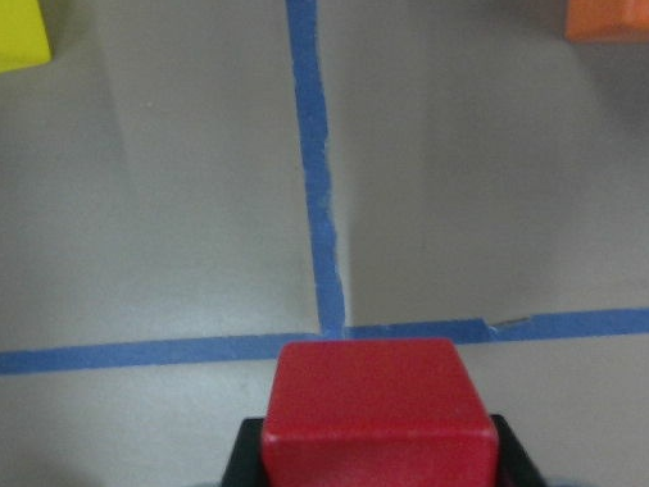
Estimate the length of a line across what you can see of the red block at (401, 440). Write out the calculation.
Physical size ≈ 4.9 cm
Edge pixels: (263, 440), (497, 440)
Apparent size = 497 - 263 = 234 px
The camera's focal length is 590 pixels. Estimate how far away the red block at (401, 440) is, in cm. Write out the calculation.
Depth = focal length × physical size / apparent size = 590 × 4.9 / 234 = 12.4 cm
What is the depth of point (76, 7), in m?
0.196
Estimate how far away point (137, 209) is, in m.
0.212
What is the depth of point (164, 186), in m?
0.209
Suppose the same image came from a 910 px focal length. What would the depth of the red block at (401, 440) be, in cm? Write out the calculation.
Depth = focal length × physical size / apparent size = 910 × 4.9 / 234 = 19.1 cm
